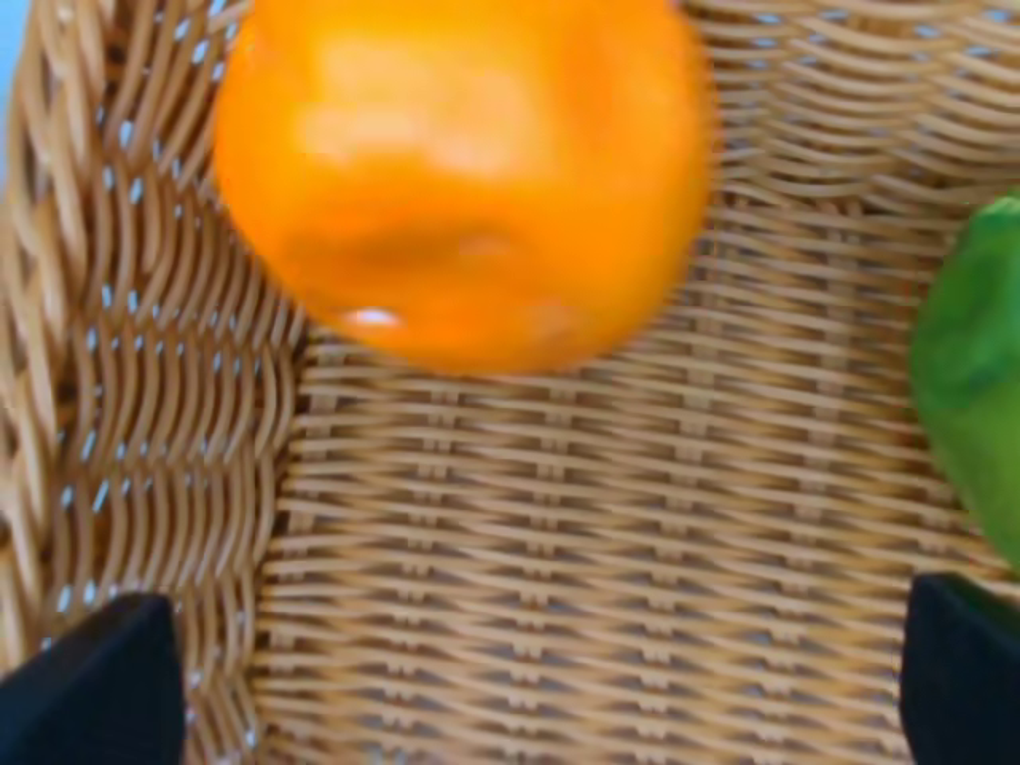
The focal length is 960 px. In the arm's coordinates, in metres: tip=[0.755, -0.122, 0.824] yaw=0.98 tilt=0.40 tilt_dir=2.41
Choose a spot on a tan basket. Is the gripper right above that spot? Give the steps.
Tan basket: pixel (426, 620)
Spot straight below the gripper: (502, 530)
Offset right in the picture ≈ -0.017 m
Offset up in the picture ≈ -0.020 m
Picture right, in the arm's axes = (cos(yaw), sin(yaw)) = (cos(0.98), sin(0.98)) = (0.557, 0.830)
Picture up, in the arm's axes = (-sin(yaw), cos(yaw)) = (-0.830, 0.557)
Move = offset right · picture right + offset up · picture up = -0.017 · (0.557, 0.830) + (-0.020) · (-0.830, 0.557) = (0.007, -0.025) m
New position = tip + move = (0.755, -0.122) + (0.007, -0.025) = (0.762, -0.147) m
Distance to move = √(0.007² + (-0.025)²) = 0.026 m
Lined up (within 0.02 m)? 0.026 ≥ 0.02, so no
